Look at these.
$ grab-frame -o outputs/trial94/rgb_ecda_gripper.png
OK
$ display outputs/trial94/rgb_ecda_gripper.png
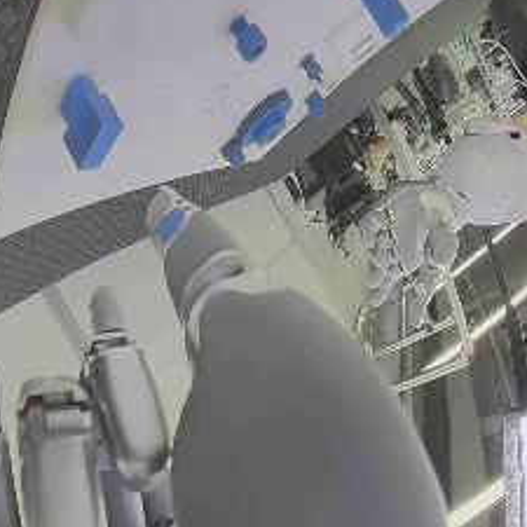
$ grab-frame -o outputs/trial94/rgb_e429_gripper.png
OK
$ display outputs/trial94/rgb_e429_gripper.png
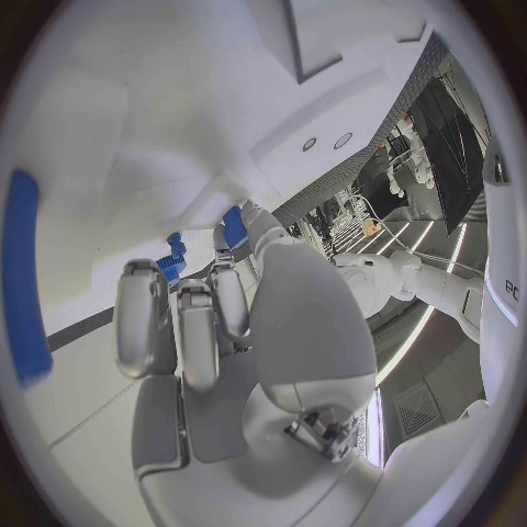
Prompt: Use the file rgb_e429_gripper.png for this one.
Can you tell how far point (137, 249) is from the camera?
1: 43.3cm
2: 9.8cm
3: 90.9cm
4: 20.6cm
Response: 2

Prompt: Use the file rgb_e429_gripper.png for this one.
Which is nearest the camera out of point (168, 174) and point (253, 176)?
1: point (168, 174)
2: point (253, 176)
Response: 1

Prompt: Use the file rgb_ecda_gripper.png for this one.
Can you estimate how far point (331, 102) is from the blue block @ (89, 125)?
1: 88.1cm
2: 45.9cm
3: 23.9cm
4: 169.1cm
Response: 2

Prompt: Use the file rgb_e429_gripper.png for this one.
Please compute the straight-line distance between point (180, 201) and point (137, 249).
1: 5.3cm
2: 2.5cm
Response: 1

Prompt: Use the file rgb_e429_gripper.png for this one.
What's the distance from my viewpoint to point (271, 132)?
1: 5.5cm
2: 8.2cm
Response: 2

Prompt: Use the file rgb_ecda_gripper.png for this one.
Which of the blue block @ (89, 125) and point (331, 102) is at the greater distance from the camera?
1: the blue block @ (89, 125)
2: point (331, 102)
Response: 2

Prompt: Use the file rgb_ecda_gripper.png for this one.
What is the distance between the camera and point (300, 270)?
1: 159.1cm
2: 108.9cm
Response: 1

